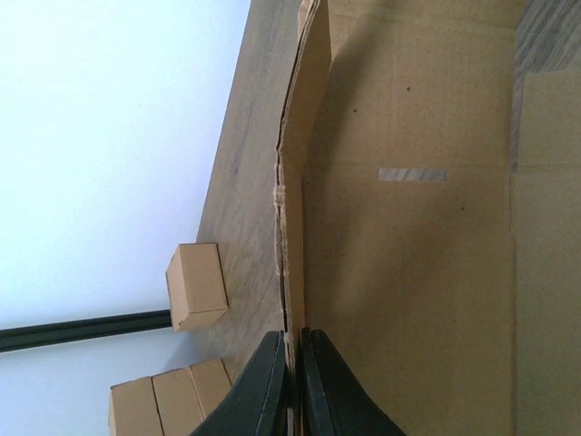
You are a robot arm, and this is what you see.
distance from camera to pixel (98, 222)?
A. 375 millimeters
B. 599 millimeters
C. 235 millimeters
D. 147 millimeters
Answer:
B.
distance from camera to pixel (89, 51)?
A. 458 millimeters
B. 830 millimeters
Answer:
A.
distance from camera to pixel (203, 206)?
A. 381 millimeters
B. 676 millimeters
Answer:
B.
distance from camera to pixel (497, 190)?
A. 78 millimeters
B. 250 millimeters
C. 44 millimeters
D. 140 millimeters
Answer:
D.
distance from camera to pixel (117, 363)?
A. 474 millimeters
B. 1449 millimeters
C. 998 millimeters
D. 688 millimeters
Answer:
D.
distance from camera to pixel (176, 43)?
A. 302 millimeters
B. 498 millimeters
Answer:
B.
